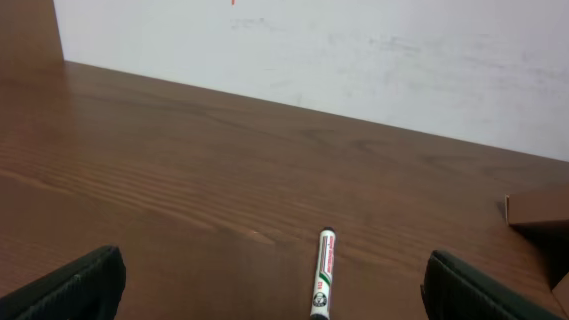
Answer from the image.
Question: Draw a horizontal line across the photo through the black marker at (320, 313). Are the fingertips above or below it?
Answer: above

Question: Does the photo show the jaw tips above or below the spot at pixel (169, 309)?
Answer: above

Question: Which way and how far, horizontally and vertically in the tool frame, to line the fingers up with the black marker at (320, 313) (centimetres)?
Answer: right: 3.7 centimetres and down: 15.2 centimetres

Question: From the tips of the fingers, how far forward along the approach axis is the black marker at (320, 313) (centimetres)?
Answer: about 9.9 centimetres

